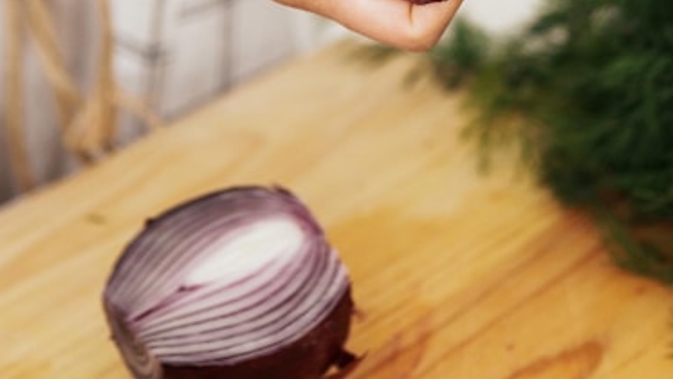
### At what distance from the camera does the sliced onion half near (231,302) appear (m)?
0.709 meters

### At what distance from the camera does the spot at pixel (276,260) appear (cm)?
71.5 centimeters

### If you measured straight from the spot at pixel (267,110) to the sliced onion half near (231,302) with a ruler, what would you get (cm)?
24.6 centimeters

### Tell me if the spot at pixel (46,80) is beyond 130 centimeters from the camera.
no

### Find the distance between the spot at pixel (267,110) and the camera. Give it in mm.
949 millimeters

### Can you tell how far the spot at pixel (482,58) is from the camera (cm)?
96.6 centimeters

